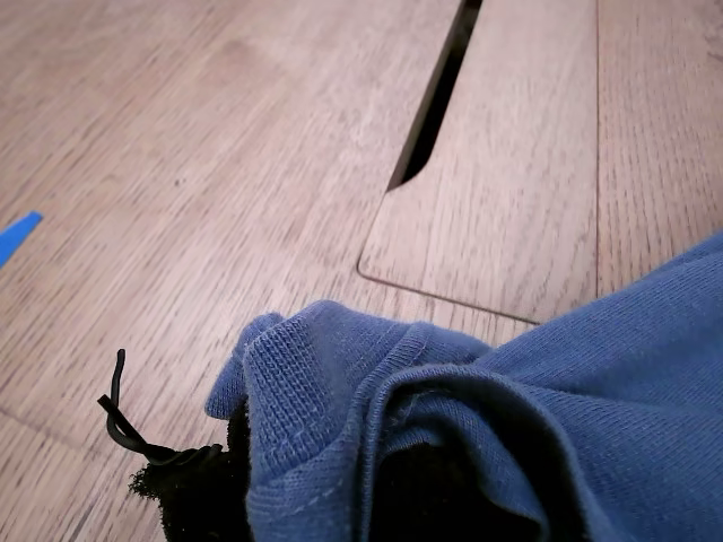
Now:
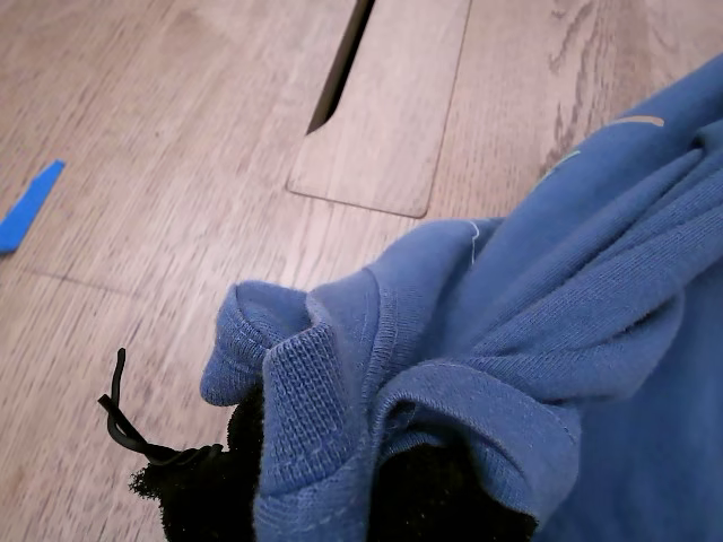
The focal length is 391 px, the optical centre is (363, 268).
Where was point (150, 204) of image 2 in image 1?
[148, 285]
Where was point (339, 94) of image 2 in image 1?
[431, 140]
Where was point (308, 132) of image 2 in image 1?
[390, 188]
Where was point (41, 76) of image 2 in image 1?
[43, 105]
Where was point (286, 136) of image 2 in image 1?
[357, 192]
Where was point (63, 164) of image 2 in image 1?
[40, 217]
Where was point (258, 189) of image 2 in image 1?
[313, 269]
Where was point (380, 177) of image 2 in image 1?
[505, 261]
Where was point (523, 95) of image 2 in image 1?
[706, 150]
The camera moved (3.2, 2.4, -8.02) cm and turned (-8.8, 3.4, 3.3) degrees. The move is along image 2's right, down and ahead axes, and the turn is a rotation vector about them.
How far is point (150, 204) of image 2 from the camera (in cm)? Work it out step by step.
Same point in image 1: (148, 285)
Lens distortion: small
Without the rotation = (148, 285) rotated by (8.8, -3.4, -3.3) degrees = (116, 238)
Disparity in x = 116 - 150 = -34 px
Pixels from centre = 116 - 363 = -247 px
Depth = (focal length * move right - pixels from centre * move ahead) / disparity = (391 * 3.2 - (-247) * (-8.02)) / (-34) = (1251.2 - 1980.94) / (-34) = -729.74 / (-34) = 21.5 cm
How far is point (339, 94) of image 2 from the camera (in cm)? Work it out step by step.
Same point in image 1: (431, 140)
Lens distortion: small
Without the rotation = (431, 140) rotated by (8.8, -3.4, -3.3) degrees = (401, 67)
Disparity in x = 401 - 339 = 62 px
Pixels from centre = 401 - 363 = 38 px
Depth = (focal length * move right - pixels from centre * move ahead) / disparity = (391 * 3.2 - 38 * (-8.02)) / 62 = (1251.2 - (-304.76)) / 62 = 1555.96 / 62 = 25.1 cm
